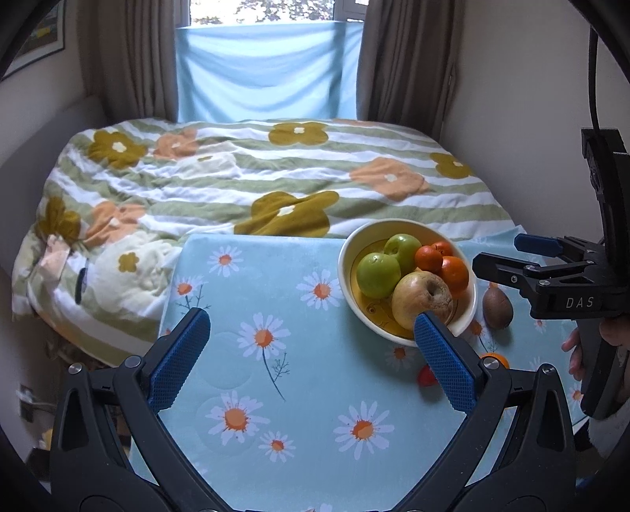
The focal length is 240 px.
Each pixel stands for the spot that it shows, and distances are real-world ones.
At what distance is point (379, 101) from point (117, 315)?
5.225 feet

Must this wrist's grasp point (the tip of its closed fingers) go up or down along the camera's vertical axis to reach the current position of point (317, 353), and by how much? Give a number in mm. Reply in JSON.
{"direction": "down", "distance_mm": 93}

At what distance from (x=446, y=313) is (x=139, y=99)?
162.1 centimetres

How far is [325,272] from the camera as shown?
33.0 cm

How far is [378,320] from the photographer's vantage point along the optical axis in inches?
10.87

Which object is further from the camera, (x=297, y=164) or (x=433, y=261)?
(x=297, y=164)

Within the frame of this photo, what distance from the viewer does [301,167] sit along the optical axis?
840mm

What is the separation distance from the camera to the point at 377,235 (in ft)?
1.17

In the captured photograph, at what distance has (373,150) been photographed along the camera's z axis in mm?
958

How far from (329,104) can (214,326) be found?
4.874 ft

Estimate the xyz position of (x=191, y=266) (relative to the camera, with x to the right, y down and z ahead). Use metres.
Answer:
(-0.177, 0.038, 0.321)

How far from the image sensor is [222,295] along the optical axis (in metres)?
0.30

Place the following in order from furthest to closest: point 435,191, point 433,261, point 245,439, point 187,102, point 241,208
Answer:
point 187,102, point 435,191, point 241,208, point 433,261, point 245,439

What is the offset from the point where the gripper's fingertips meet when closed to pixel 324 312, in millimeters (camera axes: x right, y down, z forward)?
(14, 54, 159)

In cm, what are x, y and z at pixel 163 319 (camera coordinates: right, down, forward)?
(-18.2, 9.5, 24.3)

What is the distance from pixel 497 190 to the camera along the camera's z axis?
895 millimetres

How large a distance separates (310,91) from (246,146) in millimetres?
701

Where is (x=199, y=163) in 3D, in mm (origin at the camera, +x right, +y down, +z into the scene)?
(-446, -304, 845)

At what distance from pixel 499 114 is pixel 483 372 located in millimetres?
1265

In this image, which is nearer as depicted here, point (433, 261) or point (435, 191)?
point (433, 261)

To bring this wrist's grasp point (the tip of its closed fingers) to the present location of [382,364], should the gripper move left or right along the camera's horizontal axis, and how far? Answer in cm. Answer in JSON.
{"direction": "right", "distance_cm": 8.0}

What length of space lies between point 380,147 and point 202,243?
0.88 m

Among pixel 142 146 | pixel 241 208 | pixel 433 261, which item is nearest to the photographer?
pixel 433 261

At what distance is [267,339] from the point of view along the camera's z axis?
0.26m

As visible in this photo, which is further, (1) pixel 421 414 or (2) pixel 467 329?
(2) pixel 467 329

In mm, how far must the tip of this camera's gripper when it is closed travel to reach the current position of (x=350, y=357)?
161

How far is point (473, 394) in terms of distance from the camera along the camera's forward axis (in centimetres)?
5.4
